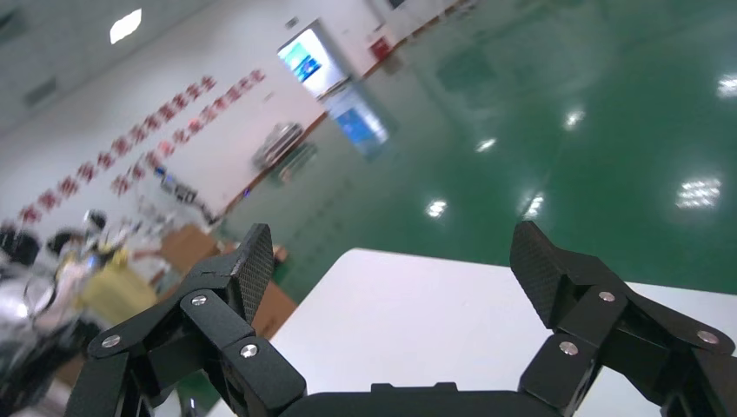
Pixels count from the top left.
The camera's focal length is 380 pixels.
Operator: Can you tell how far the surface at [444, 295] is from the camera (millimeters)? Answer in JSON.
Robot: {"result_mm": 618}
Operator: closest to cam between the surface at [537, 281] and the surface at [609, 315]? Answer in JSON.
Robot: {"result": "surface at [609, 315]"}
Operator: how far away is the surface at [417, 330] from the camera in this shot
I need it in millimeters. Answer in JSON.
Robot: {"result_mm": 608}
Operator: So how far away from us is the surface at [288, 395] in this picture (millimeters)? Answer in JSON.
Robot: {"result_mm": 70}
